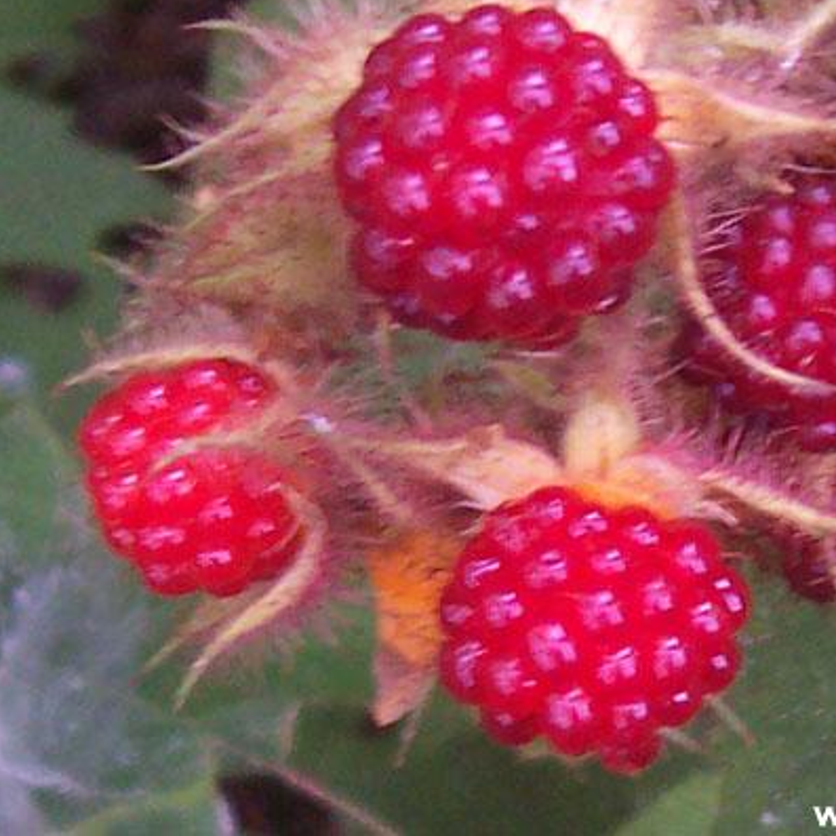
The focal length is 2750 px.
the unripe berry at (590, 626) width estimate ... 0.5 inches
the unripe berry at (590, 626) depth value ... 4.2 inches
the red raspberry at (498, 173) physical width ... 0.5 inches
